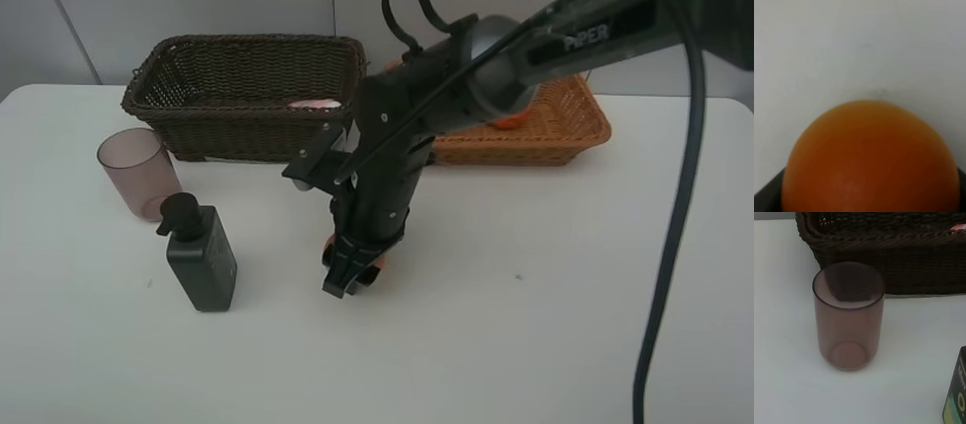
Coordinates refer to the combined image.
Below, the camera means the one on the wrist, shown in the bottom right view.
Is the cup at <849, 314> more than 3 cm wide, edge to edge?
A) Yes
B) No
A)
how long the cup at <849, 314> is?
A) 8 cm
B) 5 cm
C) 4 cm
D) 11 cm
D)
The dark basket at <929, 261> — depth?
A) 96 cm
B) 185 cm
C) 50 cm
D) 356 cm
C)
